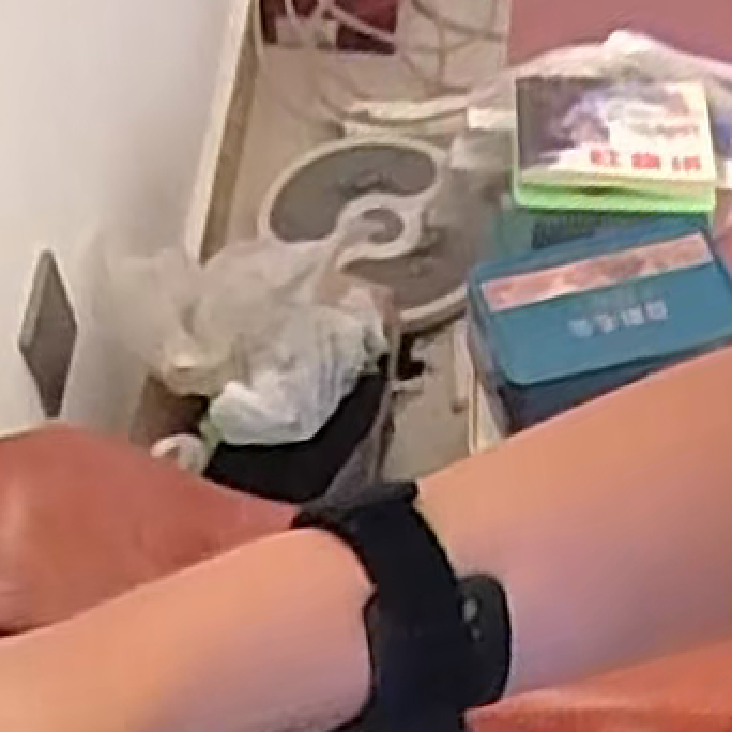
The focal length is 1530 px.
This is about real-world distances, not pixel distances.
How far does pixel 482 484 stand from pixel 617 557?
1.56 inches

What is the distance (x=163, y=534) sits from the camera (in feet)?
2.813

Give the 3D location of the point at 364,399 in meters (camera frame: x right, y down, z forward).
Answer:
(0.000, 0.029, 1.312)

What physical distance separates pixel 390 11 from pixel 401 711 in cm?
167.8

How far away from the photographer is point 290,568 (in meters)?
0.336

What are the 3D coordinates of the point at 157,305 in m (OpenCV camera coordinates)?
(-0.168, -0.047, 1.282)

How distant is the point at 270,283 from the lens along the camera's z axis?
1313 mm

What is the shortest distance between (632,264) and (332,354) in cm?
52.3

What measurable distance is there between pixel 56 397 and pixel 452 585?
96.8cm

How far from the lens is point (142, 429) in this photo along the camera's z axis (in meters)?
1.309

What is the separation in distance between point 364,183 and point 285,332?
494 millimetres

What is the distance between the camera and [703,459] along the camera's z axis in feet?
1.251

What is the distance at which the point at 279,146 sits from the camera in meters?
1.815

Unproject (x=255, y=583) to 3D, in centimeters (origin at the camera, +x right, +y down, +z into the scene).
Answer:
(-2.4, 4.7, 33.2)

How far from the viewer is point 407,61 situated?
1919 millimetres

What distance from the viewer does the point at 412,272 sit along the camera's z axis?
1.711 metres

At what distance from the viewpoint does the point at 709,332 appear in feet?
2.643

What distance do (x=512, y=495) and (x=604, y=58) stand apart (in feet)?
2.311
